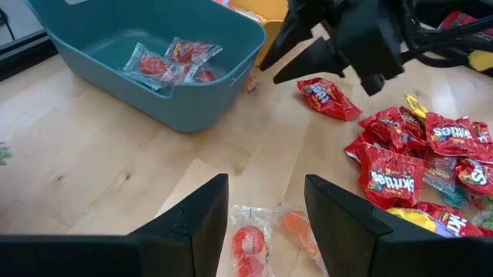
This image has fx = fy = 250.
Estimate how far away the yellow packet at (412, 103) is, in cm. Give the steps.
True size: about 3.9 cm
Edges: (404, 96), (425, 116)
Size in the image = sqrt((425 - 404)^2 + (116 - 96)^2) = 29 px
Distance = focal length * true size / size in the image = 250 * 3.9 / 29 = 33.6 cm
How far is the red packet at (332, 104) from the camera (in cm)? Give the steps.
True size: about 7.8 cm
Edges: (307, 80), (348, 120)
Size in the image = sqrt((348 - 307)^2 + (120 - 80)^2) = 57 px
Distance = focal length * true size / size in the image = 250 * 7.8 / 57 = 34.2 cm
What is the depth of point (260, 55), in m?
0.35
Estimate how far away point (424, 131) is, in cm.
32.3
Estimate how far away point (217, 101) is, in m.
0.23
